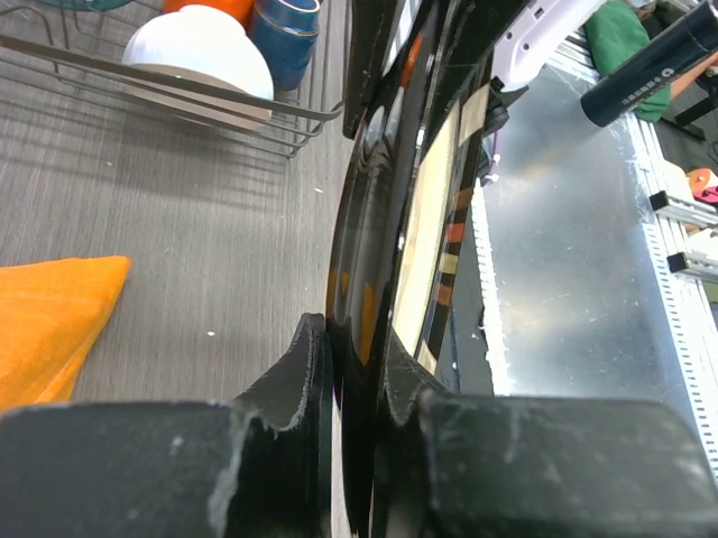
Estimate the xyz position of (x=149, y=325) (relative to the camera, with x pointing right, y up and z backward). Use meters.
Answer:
(-0.168, -0.043, -0.351)

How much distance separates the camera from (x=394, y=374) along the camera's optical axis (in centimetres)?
9.2

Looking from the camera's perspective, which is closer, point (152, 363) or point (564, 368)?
point (152, 363)

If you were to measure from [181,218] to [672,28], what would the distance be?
2.338ft

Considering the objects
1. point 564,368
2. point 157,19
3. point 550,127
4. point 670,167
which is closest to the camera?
point 157,19

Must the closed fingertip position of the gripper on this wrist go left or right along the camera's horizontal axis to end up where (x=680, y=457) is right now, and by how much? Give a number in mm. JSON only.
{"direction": "right", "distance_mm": 27}

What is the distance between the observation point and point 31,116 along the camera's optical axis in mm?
364

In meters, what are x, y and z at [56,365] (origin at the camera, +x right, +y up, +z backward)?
(-0.188, -0.059, -0.270)

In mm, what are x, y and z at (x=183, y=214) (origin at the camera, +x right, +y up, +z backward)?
(-158, 51, -393)

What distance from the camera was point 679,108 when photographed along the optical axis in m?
2.614

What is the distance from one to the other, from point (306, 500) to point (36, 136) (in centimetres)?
41.9

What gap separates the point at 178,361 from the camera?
0.351 metres

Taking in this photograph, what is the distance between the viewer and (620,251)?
26.07 inches

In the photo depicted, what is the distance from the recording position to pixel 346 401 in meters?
0.112

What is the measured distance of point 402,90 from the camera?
10.7 centimetres

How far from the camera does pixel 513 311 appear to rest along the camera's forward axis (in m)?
0.524

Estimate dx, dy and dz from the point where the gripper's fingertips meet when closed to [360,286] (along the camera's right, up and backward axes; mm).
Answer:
(3, 15, 43)

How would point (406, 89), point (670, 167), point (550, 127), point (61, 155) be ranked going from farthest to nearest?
point (670, 167) → point (550, 127) → point (61, 155) → point (406, 89)

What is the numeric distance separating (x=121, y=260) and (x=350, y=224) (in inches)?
10.76

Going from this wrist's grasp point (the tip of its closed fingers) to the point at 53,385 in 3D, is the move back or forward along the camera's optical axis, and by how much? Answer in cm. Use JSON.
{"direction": "forward", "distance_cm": 12.6}

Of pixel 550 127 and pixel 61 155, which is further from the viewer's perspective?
pixel 550 127

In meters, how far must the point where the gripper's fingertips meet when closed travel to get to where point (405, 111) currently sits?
0.073

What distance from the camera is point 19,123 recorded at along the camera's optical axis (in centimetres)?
35.8

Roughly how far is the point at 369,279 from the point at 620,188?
0.766 m

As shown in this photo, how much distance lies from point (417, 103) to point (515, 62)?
0.345 meters

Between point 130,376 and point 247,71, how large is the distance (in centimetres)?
24.9

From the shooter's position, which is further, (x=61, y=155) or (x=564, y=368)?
(x=564, y=368)
